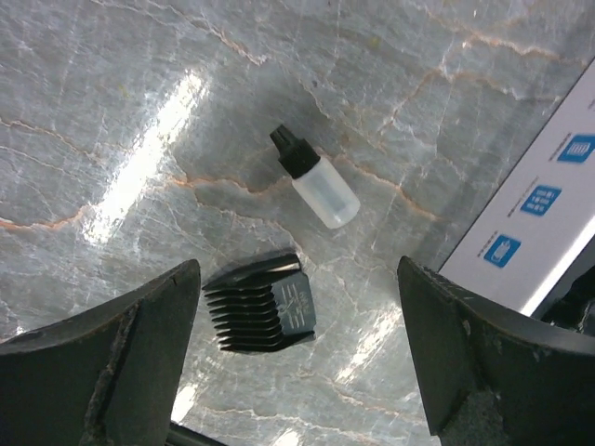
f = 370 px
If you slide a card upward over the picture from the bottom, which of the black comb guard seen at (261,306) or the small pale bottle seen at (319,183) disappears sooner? the black comb guard
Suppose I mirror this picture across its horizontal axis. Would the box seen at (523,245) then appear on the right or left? right
